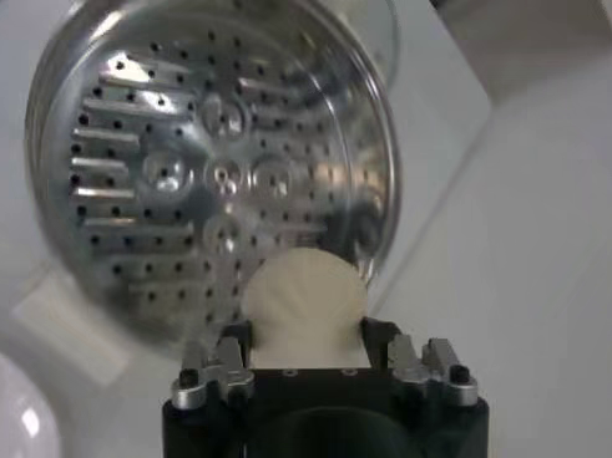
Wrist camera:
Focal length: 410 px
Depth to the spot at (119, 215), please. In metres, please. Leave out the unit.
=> 0.322
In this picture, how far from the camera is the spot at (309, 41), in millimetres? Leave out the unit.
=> 374
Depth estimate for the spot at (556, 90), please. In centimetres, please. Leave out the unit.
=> 73.8
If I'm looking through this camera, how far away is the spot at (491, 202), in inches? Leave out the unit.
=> 25.6
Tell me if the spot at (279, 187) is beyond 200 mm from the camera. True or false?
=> True
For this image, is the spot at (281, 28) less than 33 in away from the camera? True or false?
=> True
